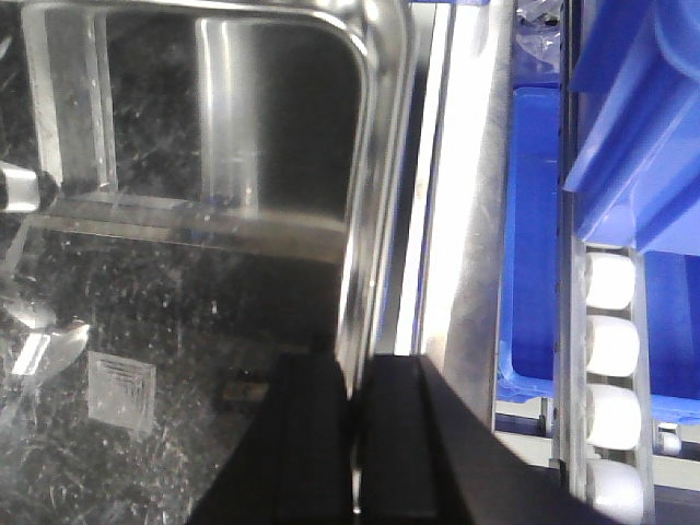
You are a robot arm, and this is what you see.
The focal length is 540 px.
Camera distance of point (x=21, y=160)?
Approximately 22.4 cm.

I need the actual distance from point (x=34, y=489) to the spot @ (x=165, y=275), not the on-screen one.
Looks like 9.7 cm.

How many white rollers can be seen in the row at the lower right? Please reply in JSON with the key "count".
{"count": 4}

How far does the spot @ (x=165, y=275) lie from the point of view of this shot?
Its depth is about 20.4 cm.

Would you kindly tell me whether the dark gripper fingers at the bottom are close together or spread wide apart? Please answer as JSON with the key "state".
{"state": "close together"}

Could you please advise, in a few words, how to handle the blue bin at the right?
Grip its rim and lift gently.

